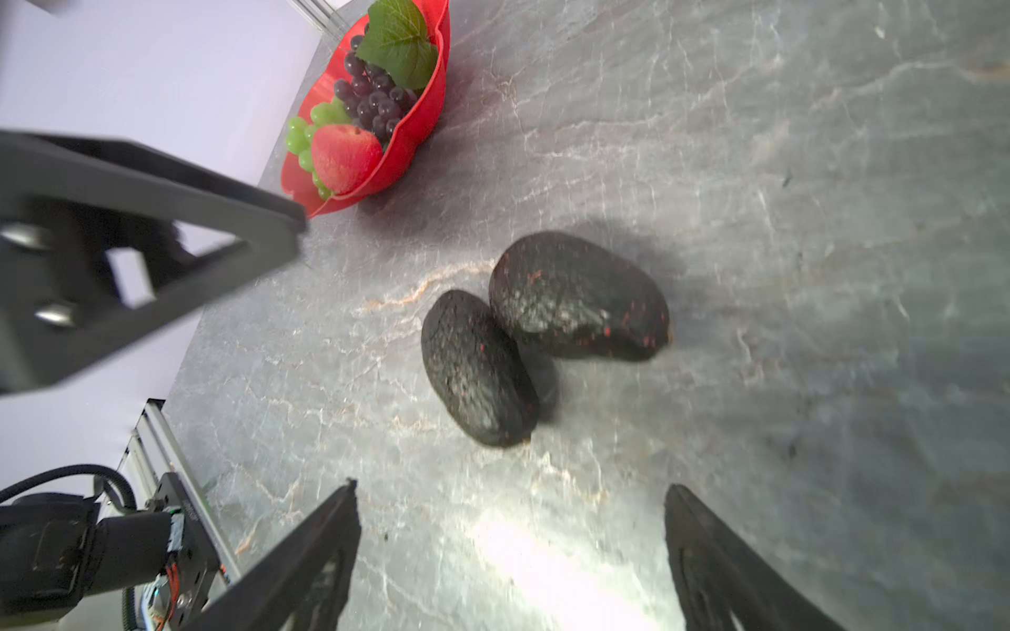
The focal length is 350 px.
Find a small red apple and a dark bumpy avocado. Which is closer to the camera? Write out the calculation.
Small red apple: at (345, 148), depth ≈ 28.4 cm
Dark bumpy avocado: at (576, 303), depth ≈ 15.2 cm
Depths: 15.2 < 28.4
Answer: dark bumpy avocado
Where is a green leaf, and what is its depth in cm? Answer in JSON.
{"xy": [394, 47], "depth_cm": 33.1}
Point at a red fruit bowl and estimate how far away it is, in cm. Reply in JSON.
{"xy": [415, 128], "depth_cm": 29.9}
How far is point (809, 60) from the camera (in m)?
0.177
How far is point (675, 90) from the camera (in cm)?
21.4
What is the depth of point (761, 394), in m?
0.150
